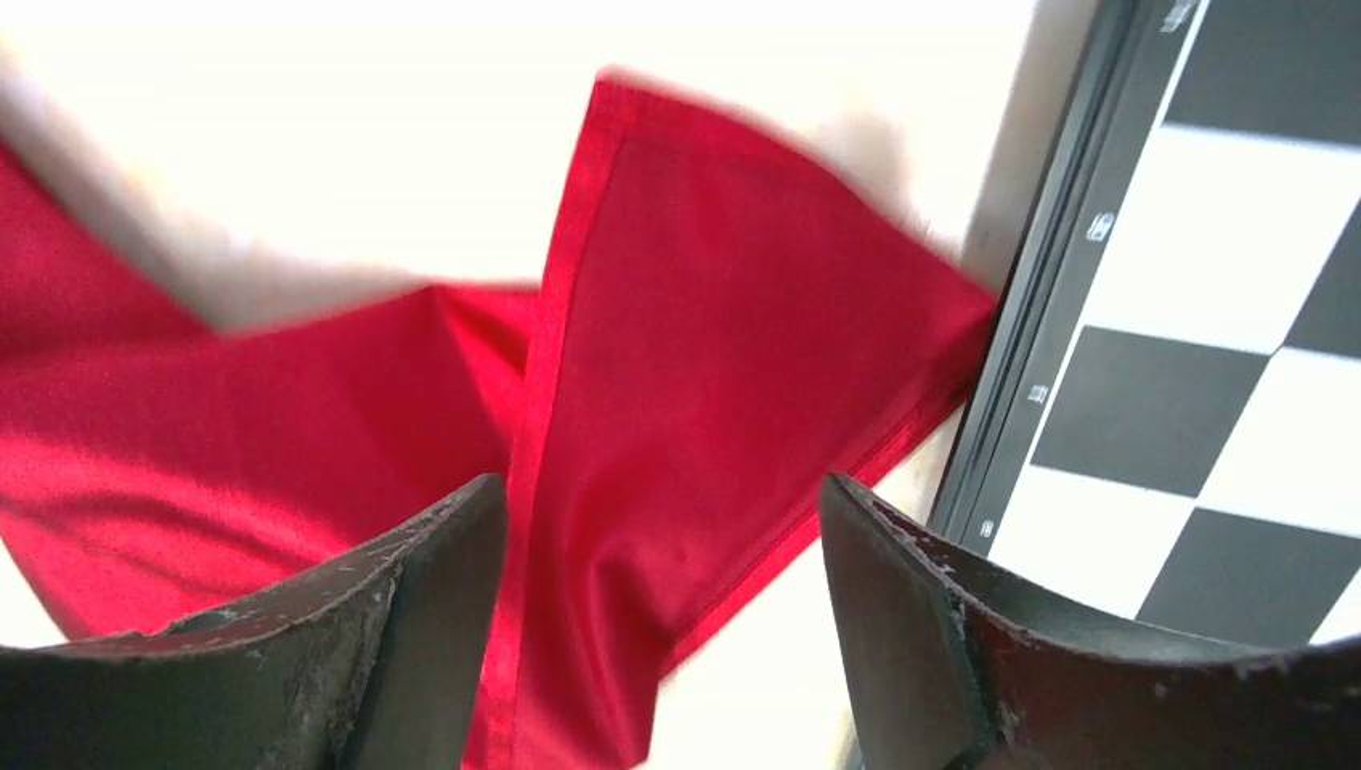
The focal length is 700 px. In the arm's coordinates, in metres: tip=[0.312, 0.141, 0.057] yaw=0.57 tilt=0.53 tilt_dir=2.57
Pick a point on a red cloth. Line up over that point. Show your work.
Red cloth: at (739, 352)
Spot straight below the gripper: (698, 414)
Gap right in the image ~ 0.009 m
Gap up in the image ~ 0.018 m
Image right, in the arm's axes = (cos(yaw), sin(yaw)) = (cos(0.57), sin(0.57)) = (0.842, 0.540)
Image up, in the arm's axes = (-sin(yaw), cos(yaw)) = (-0.540, 0.842)
Move = gap right * image right + gap up * image up = 0.009 * (0.842, 0.540) + 0.018 * (-0.540, 0.842) = (-0.002, 0.020) m
New position = tip + move = (0.312, 0.141) + (-0.002, 0.020) = (0.310, 0.161) m
Distance to move = sqrt((-0.002)**2 + 0.020**2) = 0.02010 m
Lined up already (within 0.02 m)? 0.02010 >= 0.02, so no
